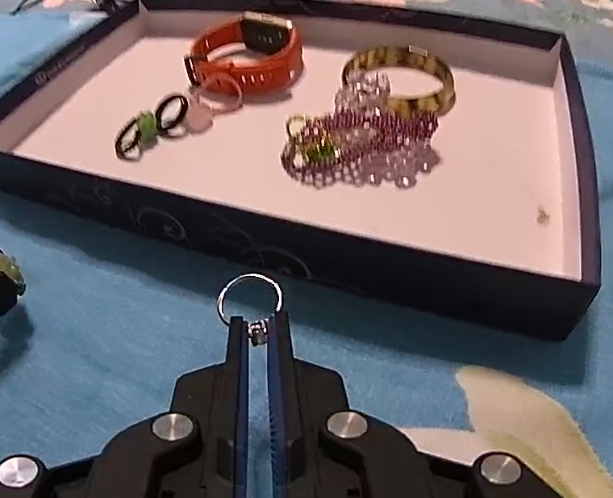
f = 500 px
farther of pixel (237, 139) and pixel (530, 193): pixel (237, 139)
distance camera to pixel (340, 38): 11.4 inches
relative depth pixel (532, 20) wrt pixel (21, 29): 3.2 inches
pixel (458, 314) distance from viewpoint: 6.4 inches
3D dist pixel (340, 38) to pixel (386, 436): 10.5 inches
depth to pixel (386, 436): 3.1 inches
